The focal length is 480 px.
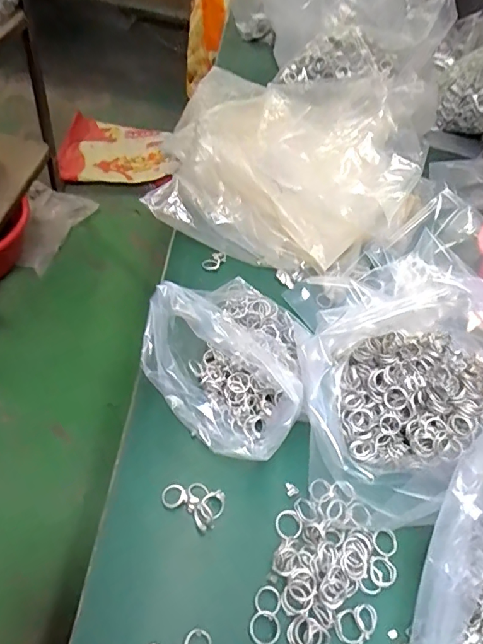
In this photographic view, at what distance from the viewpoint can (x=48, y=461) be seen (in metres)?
1.199

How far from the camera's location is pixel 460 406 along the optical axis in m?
0.439

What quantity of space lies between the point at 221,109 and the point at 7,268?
863 millimetres

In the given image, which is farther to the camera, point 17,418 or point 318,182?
point 17,418

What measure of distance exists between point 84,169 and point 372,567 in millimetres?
1523

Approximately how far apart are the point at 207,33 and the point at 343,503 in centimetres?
129.3

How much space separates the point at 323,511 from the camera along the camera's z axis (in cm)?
40.9

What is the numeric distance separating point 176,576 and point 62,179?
1.441 m

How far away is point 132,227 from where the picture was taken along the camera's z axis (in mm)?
1561

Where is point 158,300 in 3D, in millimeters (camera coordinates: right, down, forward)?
(-74, -20, 431)

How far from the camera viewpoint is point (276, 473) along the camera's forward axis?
0.428 m

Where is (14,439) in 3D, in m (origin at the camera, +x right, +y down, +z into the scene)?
(-0.568, 0.294, 1.200)

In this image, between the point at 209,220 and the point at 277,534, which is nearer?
the point at 277,534

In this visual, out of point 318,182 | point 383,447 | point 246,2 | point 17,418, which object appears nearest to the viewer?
point 383,447

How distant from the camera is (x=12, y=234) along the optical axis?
127.4 centimetres

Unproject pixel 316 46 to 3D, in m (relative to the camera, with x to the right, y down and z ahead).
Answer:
(0.136, -0.498, 0.866)

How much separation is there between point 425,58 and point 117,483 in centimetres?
82.8

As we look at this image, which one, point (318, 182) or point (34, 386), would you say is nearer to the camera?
point (318, 182)

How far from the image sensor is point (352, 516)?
1.353 ft

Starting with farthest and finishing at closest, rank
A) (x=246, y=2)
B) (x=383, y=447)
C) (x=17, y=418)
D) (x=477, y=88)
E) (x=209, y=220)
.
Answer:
(x=17, y=418), (x=246, y=2), (x=477, y=88), (x=209, y=220), (x=383, y=447)

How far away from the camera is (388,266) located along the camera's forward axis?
581 millimetres

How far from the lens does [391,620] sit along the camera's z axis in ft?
1.215

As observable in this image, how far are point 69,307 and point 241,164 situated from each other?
101.3 cm
